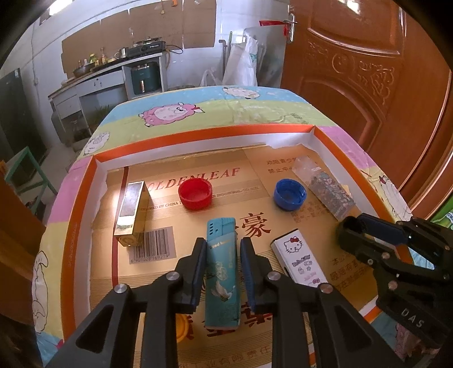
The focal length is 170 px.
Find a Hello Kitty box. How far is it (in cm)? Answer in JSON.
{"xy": [297, 259], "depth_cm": 11.3}
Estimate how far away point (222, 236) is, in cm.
12.4
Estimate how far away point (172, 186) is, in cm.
17.2
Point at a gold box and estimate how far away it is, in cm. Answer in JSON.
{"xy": [130, 212], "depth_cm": 12.7}
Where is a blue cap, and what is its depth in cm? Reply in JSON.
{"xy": [289, 194], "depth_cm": 15.8}
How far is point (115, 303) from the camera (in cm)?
5.3
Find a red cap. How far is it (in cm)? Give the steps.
Pixel: (195, 194)
Edge pixels: (195, 177), (195, 211)
Size in the image = 211 - 177 = 34 px
Actual size ≈ 3.2 cm
Depth = focal length · actual size / size in the image = 170 · 3.2 / 34 = 16.0 cm
